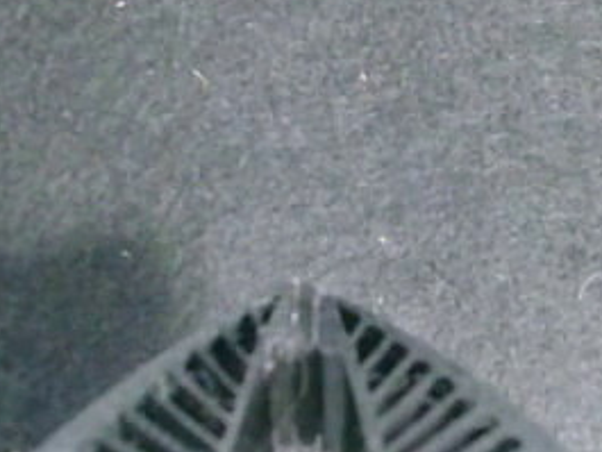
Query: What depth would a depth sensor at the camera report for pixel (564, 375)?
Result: About 0.163 m.
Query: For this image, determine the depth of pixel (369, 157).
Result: About 0.161 m.
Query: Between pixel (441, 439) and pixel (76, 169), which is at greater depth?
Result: Pixel (76, 169).
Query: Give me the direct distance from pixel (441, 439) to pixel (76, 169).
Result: About 0.076 m.
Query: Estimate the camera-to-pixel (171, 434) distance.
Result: About 0.106 m.
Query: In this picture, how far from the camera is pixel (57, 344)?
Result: About 0.149 m.
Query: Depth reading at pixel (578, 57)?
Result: About 0.170 m.
